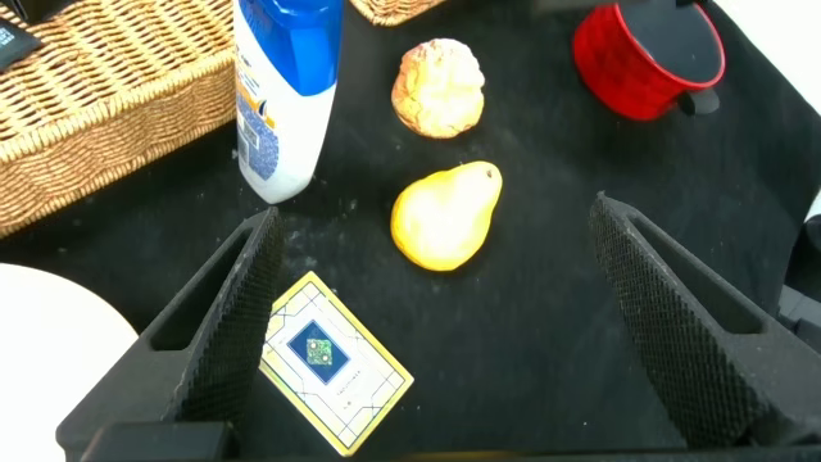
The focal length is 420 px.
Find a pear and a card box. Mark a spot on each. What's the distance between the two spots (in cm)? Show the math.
Pear: at (443, 221), depth ≈ 27.2 cm
Card box: at (336, 361), depth ≈ 25.4 cm
Difference in the image plane ≈ 10.9 cm
Depth difference = 27.2 - 25.4 = 1.8 cm
Straight-line distance = √(difference in the image plane² + depth difference²) = √(10.9² + 1.8²) = 11.0 cm
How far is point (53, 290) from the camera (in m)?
0.176
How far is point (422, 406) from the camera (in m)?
0.277
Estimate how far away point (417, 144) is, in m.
0.348
